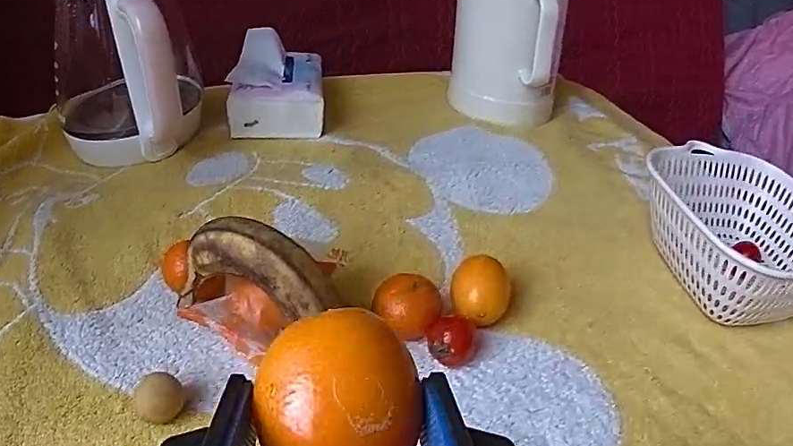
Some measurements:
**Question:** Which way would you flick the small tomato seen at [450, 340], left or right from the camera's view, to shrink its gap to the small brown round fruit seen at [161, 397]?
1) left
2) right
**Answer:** 1)

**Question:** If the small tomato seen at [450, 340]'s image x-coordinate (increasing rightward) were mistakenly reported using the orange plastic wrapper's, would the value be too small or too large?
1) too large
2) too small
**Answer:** 2)

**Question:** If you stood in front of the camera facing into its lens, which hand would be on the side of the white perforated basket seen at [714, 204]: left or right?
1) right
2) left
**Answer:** 2)

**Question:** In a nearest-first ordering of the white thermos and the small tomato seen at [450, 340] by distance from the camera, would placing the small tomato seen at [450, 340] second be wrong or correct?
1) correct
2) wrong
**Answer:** 2)

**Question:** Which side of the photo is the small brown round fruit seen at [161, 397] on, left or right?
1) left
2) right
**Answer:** 1)

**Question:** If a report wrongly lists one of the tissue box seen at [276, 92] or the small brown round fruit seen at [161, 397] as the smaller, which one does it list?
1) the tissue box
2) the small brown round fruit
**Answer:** 1)

